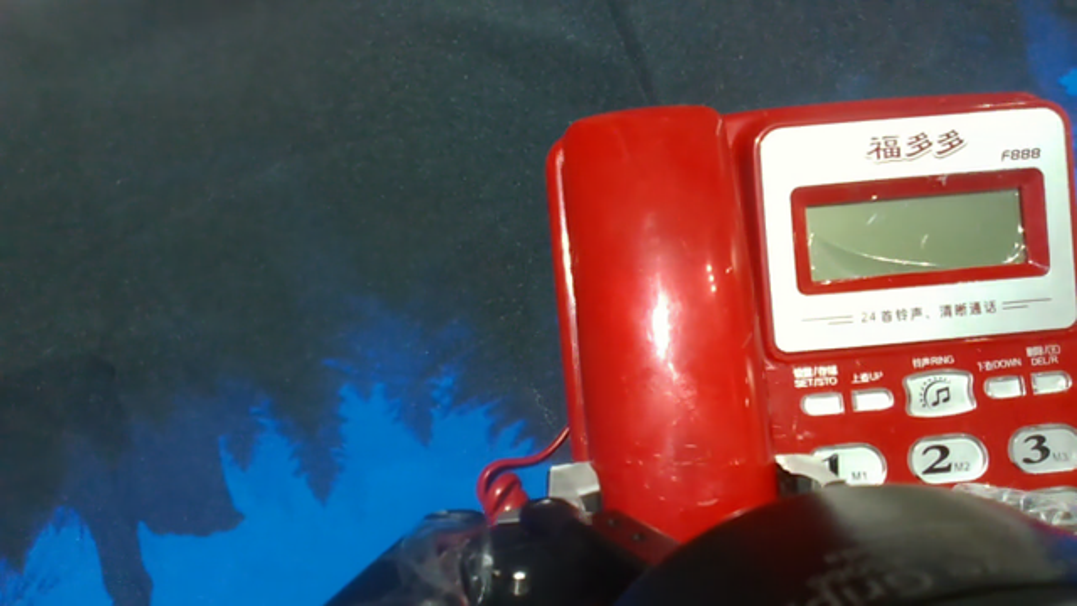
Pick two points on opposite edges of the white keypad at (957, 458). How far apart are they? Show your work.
Real span ≈ 2.3 cm
Edge pixels: (909, 463), (986, 456)
Apparent span = √((986 − 909)² + (463 − 456)²) = 77 px
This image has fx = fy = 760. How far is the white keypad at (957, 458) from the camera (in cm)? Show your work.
Distance from the camera = focal length × real span ÷ apparent span = 760 × 2.3 ÷ 77 = 22.7 cm
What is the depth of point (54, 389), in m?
0.276
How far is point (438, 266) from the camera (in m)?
0.286
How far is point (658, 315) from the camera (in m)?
0.213
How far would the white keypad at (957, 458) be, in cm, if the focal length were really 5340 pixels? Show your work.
Distance from the camera = focal length × real span ÷ apparent span = 5340 × 2.3 ÷ 77 = 159.5 cm
